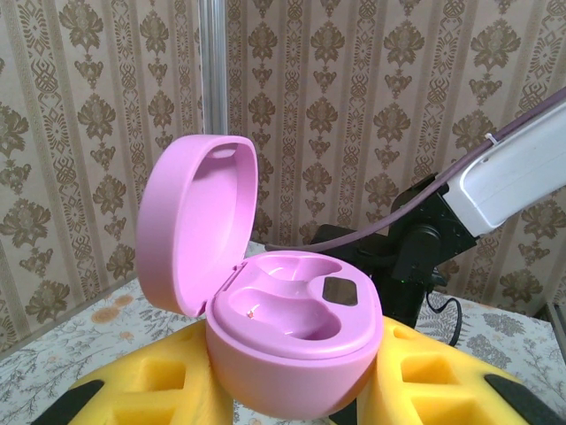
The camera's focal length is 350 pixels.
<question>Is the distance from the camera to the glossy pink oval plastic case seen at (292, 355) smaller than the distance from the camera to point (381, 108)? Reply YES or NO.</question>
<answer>YES.</answer>
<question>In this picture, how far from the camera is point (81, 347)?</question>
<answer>I'd estimate 48.9 cm.</answer>
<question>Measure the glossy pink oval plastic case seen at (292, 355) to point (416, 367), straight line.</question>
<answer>Close to 3.0 cm.</answer>
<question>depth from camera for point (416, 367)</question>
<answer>It's about 7.7 cm away.</answer>
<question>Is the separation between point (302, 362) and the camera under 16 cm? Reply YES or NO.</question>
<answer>YES.</answer>
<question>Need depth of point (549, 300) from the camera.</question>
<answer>Roughly 62.4 cm.</answer>
